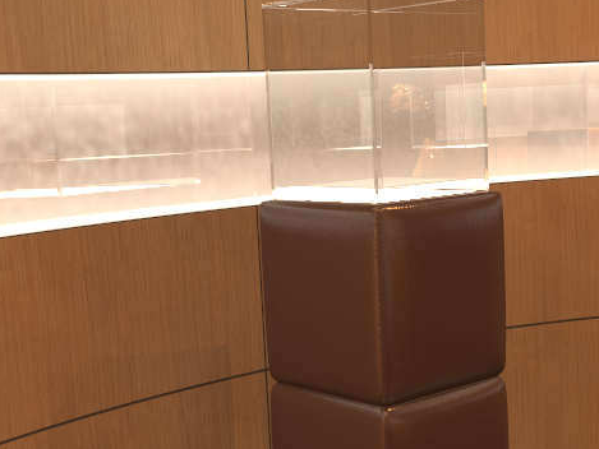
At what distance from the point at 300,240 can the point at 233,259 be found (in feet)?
2.06

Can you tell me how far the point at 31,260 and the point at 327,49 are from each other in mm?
930

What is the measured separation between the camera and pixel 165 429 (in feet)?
10.7

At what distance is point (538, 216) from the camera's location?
4.00 m

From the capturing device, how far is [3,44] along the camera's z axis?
285 cm

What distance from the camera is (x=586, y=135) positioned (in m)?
4.03

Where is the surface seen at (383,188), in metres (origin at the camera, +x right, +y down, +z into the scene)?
(0.20, -0.09, 2.68)

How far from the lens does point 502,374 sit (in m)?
4.00

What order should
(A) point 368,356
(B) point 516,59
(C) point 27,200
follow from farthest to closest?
1. (B) point 516,59
2. (C) point 27,200
3. (A) point 368,356

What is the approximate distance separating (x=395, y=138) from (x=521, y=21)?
55.8 inches

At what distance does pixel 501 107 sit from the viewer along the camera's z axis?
3.92 metres

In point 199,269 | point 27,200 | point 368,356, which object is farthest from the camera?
point 199,269

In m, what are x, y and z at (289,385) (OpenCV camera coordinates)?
(-0.03, 0.43, 2.98)

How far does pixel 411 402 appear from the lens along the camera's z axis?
9.04 ft

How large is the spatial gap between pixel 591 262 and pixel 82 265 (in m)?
1.94

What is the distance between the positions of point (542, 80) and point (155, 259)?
62.0 inches

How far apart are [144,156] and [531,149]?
1.47 metres

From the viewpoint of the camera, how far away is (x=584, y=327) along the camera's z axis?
4088 millimetres

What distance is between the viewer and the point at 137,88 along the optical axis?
318cm

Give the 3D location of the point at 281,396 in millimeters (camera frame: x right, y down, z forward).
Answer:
(-47, 456, 2985)

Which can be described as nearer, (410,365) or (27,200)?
(410,365)

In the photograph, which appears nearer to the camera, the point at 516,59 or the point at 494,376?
the point at 494,376

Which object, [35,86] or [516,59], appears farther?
[516,59]
